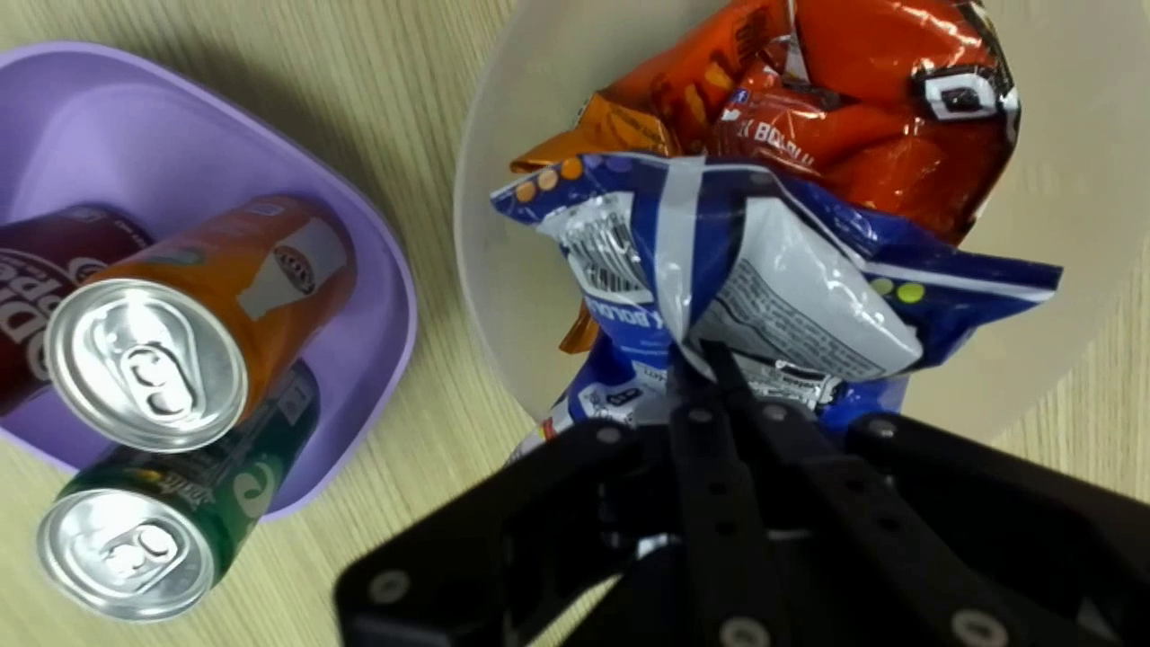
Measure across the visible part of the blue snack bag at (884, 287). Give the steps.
True size ≈ 10.1 cm
Endpoints: (584, 296), (1057, 282)
Size in the image = √((1057 - 584)² + (296 - 282)²) = 473 px
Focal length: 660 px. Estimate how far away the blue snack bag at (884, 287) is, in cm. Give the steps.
Depth = focal length · true size / size in the image = 660 · 10.1 / 473 = 14.1 cm
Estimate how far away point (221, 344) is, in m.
0.183
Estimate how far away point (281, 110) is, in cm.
26.0
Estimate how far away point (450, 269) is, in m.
0.286
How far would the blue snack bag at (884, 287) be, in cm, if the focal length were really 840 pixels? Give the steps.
Depth = focal length · true size / size in the image = 840 · 10.1 / 473 = 17.9 cm
